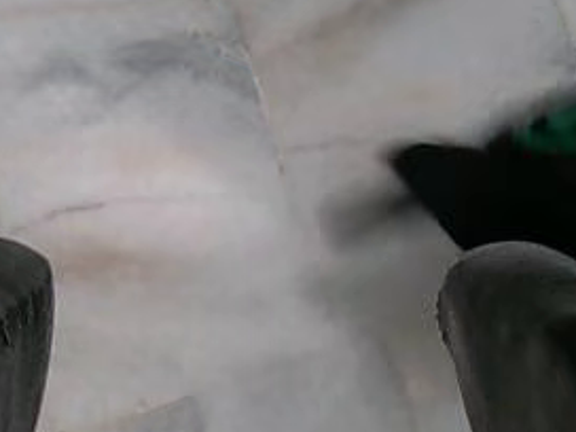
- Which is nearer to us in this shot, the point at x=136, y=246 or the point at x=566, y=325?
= point at x=566, y=325
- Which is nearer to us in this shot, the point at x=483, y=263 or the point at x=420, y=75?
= point at x=483, y=263
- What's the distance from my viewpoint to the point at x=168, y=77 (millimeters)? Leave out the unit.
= 823
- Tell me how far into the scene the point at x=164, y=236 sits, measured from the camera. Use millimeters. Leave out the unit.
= 778
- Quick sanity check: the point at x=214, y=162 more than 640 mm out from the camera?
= yes
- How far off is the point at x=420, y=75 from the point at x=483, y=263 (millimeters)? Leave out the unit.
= 770
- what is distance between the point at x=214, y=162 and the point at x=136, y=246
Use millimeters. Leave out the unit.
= 108
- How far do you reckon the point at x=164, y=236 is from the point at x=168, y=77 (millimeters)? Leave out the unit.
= 158
